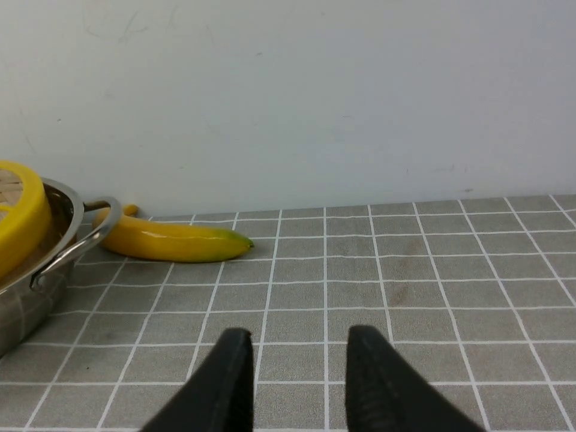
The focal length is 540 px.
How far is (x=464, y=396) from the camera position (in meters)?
0.34

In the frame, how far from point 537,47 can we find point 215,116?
31.4 centimetres

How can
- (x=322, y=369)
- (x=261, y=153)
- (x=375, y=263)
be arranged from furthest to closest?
(x=261, y=153), (x=375, y=263), (x=322, y=369)

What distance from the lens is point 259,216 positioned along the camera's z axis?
0.58 meters

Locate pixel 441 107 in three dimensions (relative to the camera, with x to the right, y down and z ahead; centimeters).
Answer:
(15.2, -10.8, 54.5)

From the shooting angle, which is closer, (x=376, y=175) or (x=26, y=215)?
(x=26, y=215)

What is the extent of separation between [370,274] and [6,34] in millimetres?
409

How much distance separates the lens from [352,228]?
544 millimetres

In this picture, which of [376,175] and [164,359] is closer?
[164,359]

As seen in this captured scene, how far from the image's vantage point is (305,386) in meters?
0.36

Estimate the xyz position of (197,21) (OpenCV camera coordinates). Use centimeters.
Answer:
(-8.5, -18.2, 51.2)

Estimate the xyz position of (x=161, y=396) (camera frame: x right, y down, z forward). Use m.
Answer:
(-0.084, 0.121, 0.361)

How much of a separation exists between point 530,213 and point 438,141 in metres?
0.12

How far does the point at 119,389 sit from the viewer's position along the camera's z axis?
0.37 metres

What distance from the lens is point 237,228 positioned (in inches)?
22.28

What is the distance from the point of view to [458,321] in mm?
405

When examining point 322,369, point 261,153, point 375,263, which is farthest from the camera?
point 261,153

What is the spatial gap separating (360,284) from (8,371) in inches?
10.93

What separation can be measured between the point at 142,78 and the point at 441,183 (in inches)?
12.88

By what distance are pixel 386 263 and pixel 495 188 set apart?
0.596ft

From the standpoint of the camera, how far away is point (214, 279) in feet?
1.58

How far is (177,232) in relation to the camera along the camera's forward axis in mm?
492
